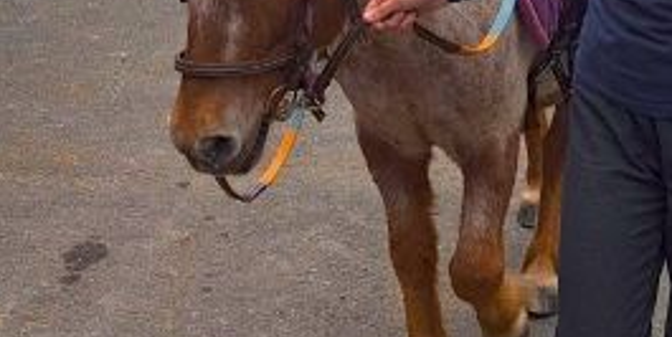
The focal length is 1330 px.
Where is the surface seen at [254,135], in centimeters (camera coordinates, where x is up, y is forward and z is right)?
(7, 278, -17)

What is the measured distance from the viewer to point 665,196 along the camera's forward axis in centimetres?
235

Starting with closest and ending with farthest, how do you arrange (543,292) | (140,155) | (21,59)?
(543,292) → (140,155) → (21,59)

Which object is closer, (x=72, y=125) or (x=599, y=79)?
(x=599, y=79)

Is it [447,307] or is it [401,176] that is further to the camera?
[447,307]

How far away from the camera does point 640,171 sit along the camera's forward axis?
234cm

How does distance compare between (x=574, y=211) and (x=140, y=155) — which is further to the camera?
(x=140, y=155)

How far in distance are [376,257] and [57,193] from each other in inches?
54.3

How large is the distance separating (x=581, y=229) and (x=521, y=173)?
2.96 metres

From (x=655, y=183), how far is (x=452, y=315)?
1.87m

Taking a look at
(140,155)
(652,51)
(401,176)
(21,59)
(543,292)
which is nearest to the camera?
(652,51)

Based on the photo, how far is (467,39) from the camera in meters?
3.14

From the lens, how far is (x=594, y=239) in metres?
2.37

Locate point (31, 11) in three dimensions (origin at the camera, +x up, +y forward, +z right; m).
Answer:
(0.94, 7.96, -1.81)

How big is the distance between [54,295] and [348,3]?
6.27 ft

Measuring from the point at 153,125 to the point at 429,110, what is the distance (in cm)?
298

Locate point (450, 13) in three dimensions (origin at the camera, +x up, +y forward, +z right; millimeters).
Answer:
(364, 3110, 269)

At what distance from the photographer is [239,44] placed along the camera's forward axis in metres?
2.69

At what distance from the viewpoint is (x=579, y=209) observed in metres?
2.41

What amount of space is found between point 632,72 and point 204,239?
2.70 m

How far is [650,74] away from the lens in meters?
2.26

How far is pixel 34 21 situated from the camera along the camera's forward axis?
773 centimetres

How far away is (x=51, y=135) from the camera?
585 centimetres
